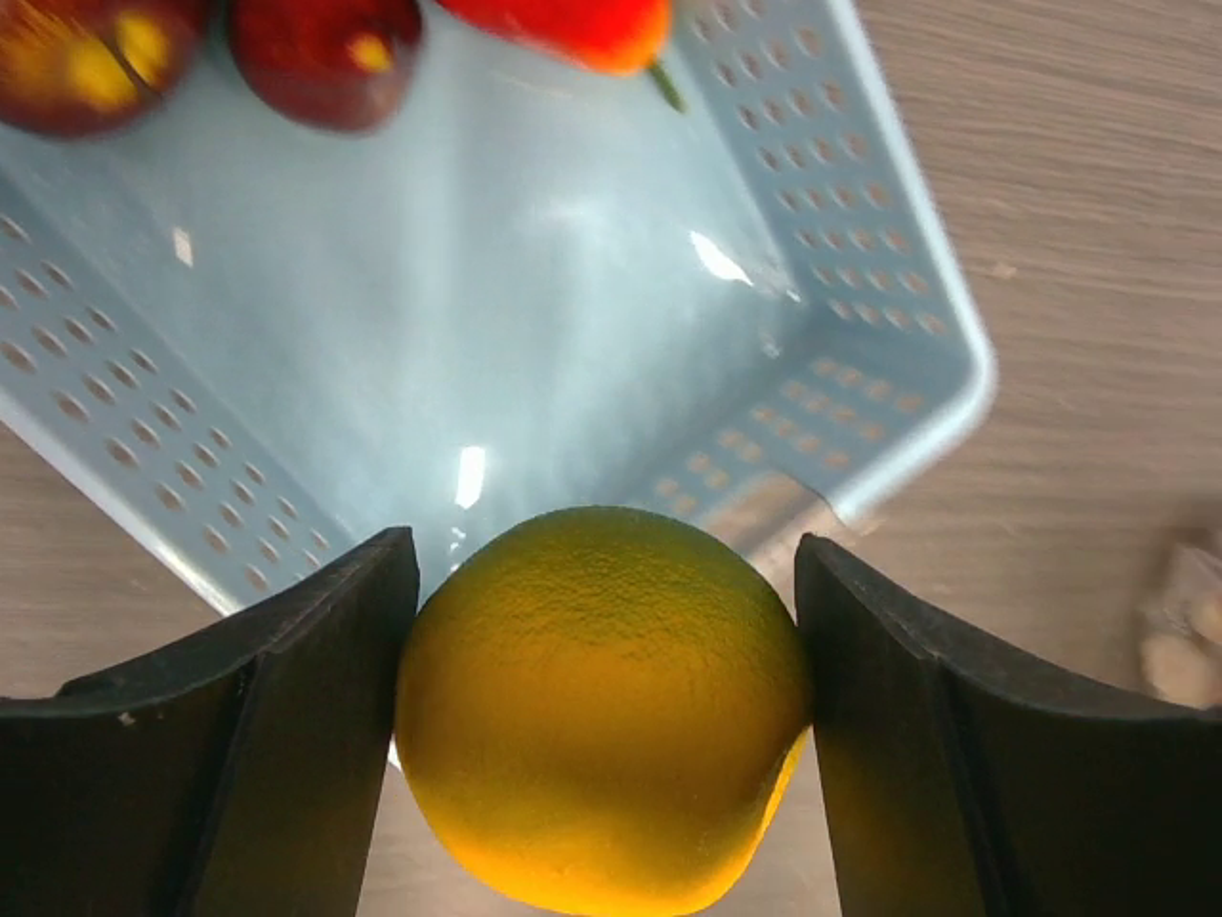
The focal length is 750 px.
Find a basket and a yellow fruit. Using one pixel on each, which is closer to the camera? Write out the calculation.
Basket: pixel (287, 339), depth ~ 24.3 cm
Yellow fruit: pixel (604, 711), depth ~ 10.1 cm
Depths: 10.1 < 24.3
Closer to the camera: yellow fruit
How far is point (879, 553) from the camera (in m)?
0.338
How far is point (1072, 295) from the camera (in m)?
0.322
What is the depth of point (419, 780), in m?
0.112
